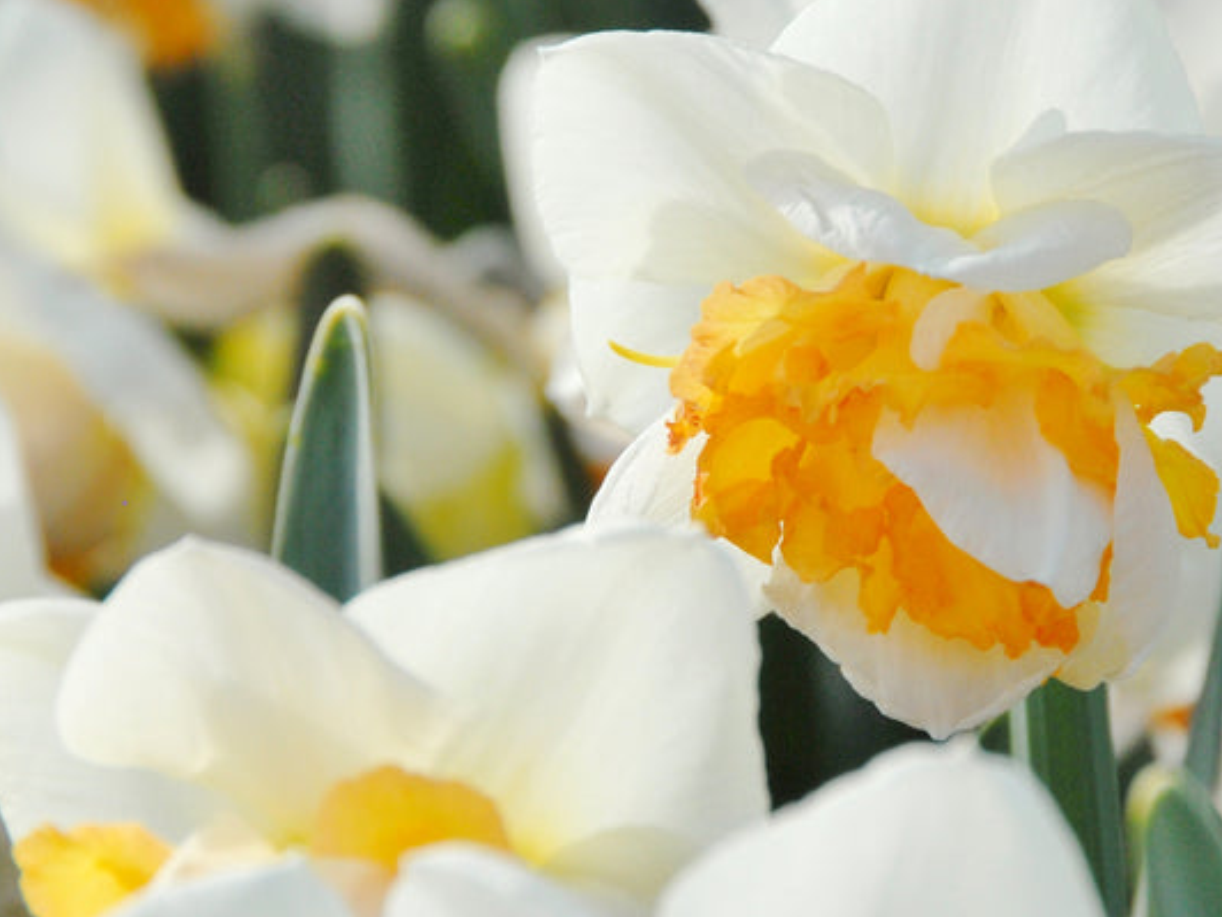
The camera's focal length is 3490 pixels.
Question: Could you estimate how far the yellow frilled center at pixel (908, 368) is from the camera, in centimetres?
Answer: approx. 36.7 centimeters

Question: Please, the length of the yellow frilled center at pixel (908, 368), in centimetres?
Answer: approx. 5.8 centimeters

